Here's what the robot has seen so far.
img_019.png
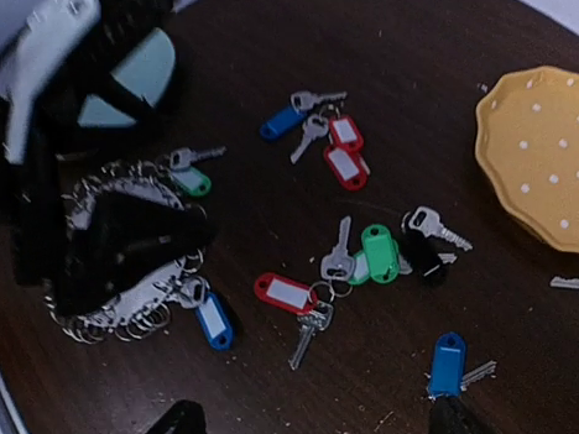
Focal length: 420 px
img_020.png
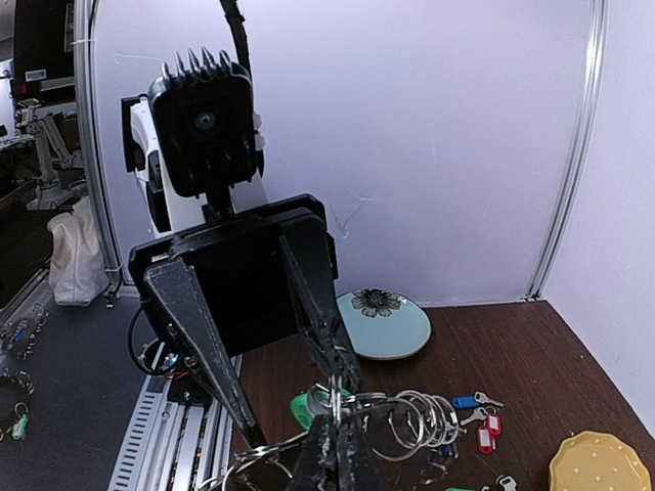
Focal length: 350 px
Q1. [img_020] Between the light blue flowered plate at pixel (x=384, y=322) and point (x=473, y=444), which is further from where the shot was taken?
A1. The light blue flowered plate at pixel (x=384, y=322) sits farther back.

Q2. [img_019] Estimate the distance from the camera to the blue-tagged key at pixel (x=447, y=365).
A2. Maybe 0.264 m.

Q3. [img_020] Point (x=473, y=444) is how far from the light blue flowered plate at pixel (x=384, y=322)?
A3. Around 0.290 m, point to point.

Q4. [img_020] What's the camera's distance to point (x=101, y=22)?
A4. Looks like 0.448 m.

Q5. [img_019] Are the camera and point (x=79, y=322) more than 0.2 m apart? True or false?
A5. True.

